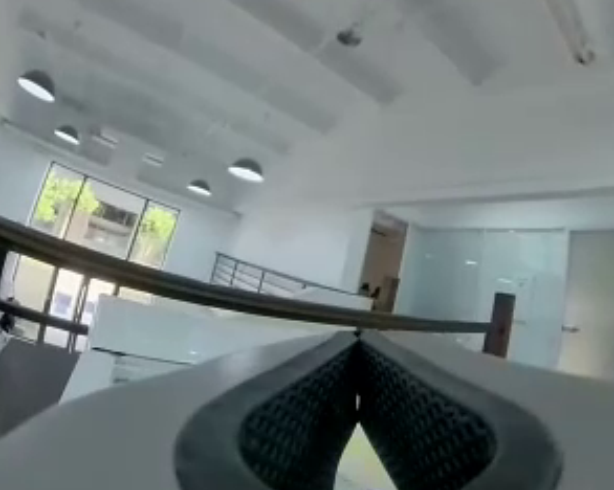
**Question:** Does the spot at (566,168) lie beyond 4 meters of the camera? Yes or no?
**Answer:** no

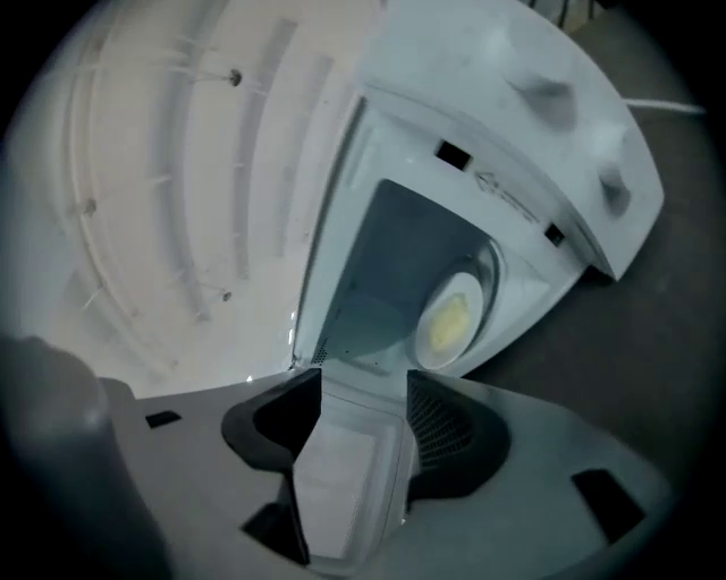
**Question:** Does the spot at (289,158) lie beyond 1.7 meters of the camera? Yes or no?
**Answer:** yes

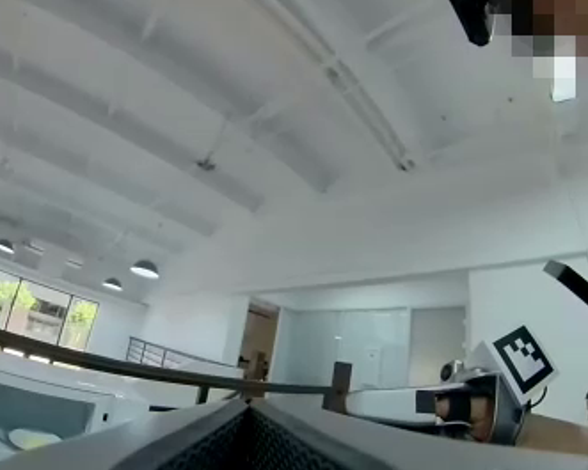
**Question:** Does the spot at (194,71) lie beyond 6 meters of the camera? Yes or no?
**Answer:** no

